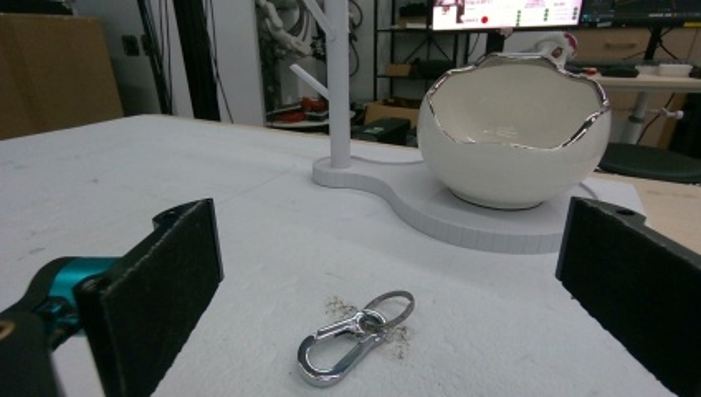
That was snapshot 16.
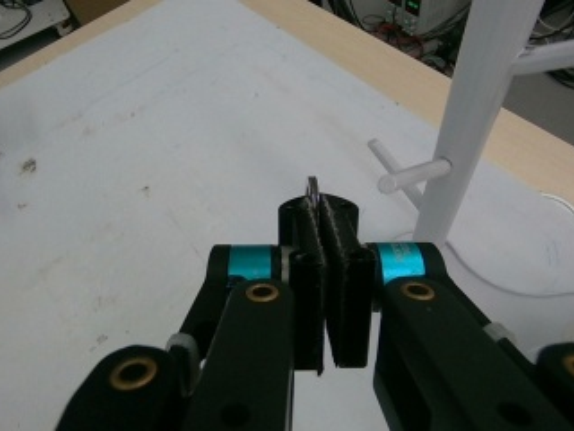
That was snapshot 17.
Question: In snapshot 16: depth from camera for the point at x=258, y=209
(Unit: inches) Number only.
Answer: 12.2

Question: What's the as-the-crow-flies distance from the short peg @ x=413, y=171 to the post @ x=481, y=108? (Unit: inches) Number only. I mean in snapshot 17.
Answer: 1.3

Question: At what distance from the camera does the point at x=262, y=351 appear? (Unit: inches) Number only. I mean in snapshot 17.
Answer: 2.2

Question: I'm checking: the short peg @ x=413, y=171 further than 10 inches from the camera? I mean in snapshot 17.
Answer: No.

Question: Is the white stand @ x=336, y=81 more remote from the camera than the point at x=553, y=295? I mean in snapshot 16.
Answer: Yes.

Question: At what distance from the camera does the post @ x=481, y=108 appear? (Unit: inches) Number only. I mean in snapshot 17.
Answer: 5.7

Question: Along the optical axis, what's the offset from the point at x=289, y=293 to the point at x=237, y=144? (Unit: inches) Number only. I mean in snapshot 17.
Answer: 12.5

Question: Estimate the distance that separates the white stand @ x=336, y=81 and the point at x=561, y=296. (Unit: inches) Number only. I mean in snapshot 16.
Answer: 9.8

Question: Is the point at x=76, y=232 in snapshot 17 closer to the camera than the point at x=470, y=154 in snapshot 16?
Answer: No.

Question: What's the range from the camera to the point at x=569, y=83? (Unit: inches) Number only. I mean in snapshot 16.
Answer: 11.1

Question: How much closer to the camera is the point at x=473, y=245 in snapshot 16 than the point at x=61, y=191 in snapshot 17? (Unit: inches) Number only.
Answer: 5.6

